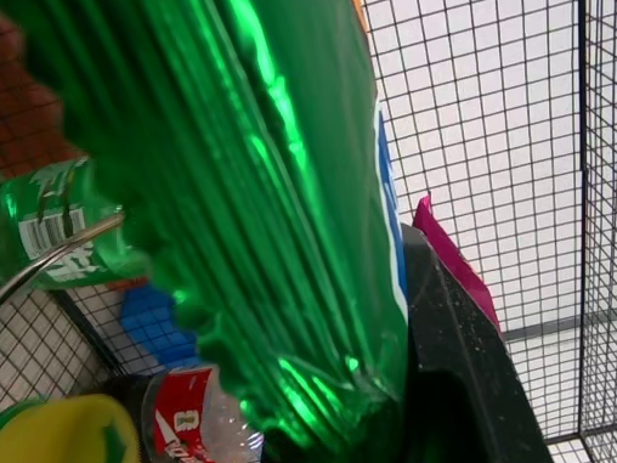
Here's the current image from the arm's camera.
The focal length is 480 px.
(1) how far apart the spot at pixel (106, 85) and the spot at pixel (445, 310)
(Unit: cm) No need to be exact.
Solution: Approximately 5 cm.
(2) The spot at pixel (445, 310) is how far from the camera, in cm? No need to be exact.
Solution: Approximately 7 cm.
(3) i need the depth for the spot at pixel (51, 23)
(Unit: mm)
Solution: Approximately 43 mm.
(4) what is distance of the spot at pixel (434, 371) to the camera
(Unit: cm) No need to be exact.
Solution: Approximately 6 cm.
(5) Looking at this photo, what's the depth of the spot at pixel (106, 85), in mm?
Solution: Approximately 46 mm.
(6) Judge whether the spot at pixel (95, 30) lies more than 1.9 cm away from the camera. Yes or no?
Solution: Yes.
